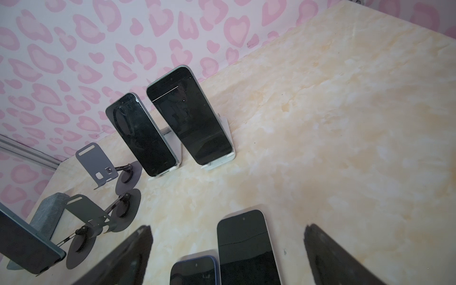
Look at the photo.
In the wrist camera image, the vertical offset of the blue phone near x=195, y=271 from the gripper's pointing line is fourteen centimetres down.
Relative to the camera, the blue phone near x=195, y=271 sits at a depth of twenty-one centimetres.
The approach-axis offset between the TCP and the white stand near x=228, y=157 is eighteen centimetres.
I need to move sideways to line up with the blue phone near x=195, y=271, and the move is four centimetres to the left.
